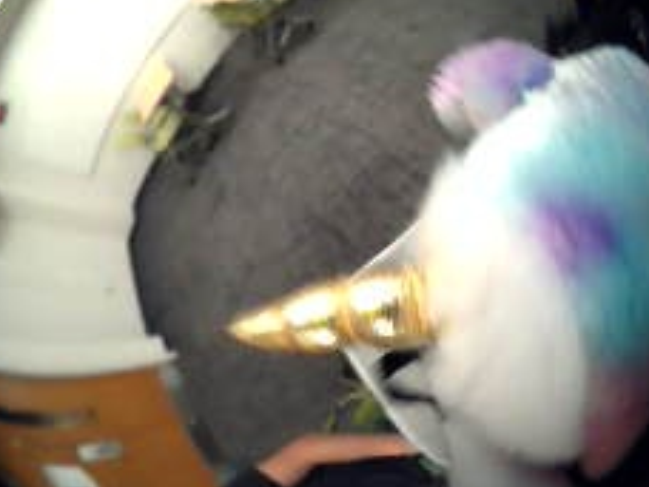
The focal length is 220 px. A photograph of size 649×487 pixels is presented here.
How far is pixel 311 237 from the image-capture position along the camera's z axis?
1.245 meters

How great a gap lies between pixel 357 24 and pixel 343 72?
1.741 feet

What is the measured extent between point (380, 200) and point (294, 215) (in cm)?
50.8

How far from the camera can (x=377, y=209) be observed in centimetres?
108.6

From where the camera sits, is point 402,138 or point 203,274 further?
point 203,274

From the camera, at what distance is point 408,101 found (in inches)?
40.41

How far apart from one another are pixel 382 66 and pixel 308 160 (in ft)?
2.531

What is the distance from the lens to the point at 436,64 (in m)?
0.936

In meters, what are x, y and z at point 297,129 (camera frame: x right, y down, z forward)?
(-0.161, -0.767, 1.356)

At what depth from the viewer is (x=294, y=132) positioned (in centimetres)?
136.5

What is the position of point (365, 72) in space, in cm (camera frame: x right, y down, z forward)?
(31.4, -105.4, 114.6)

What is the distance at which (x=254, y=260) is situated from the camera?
56.05 inches

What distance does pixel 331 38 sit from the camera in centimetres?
128.2

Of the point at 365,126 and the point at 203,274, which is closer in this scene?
the point at 365,126

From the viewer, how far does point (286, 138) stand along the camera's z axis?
1.392m

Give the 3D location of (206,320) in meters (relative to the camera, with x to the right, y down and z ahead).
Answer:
(-0.926, 0.667, 1.613)

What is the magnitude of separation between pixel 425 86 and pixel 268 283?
146.1cm

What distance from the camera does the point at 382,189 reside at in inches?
42.44

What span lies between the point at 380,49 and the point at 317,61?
0.503m

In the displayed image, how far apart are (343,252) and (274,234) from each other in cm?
46.8
